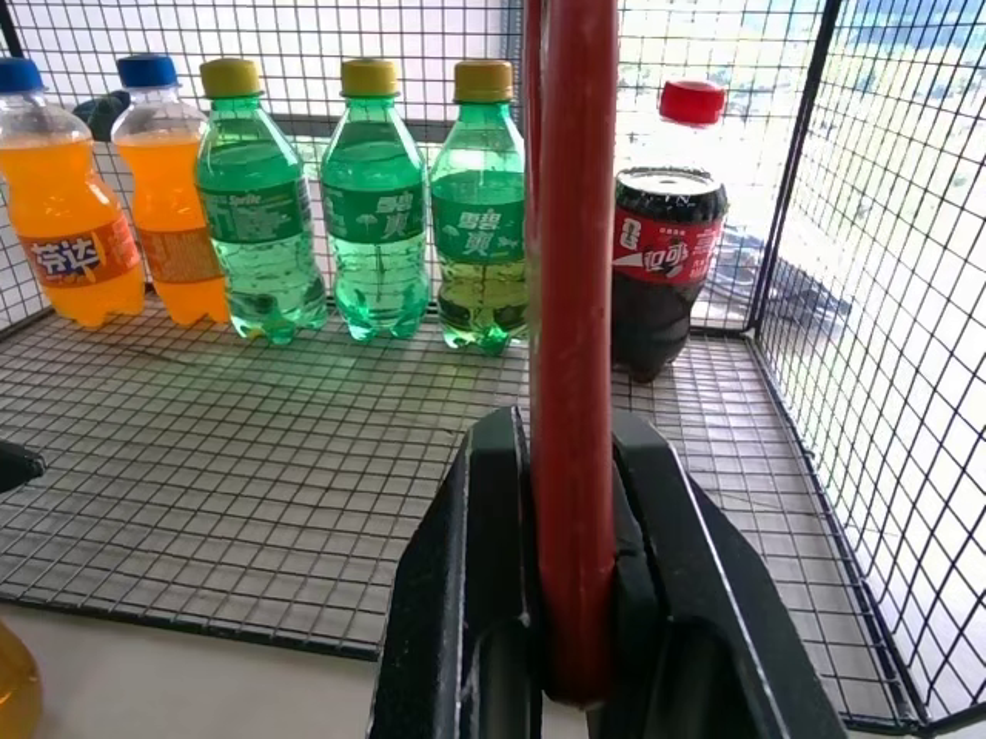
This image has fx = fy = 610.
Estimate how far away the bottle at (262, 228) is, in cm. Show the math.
Real size ≈ 16.5 cm
Edge pixels: (220, 58), (290, 339)
Apparent size = √((290 - 220)² + (339 - 58)²) = 290 px
Depth = focal length · real size / apparent size = 610 · 16.5 / 290 = 34.7 cm
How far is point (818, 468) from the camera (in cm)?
29.5
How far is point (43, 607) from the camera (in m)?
0.231
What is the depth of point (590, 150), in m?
0.059
